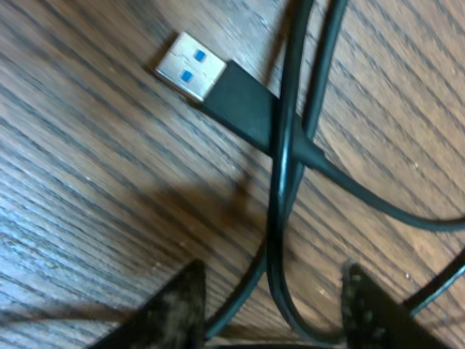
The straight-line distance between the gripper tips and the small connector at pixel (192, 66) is 60 mm.
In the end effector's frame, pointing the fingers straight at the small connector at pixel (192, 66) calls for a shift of 19 mm to the left and 55 mm up.
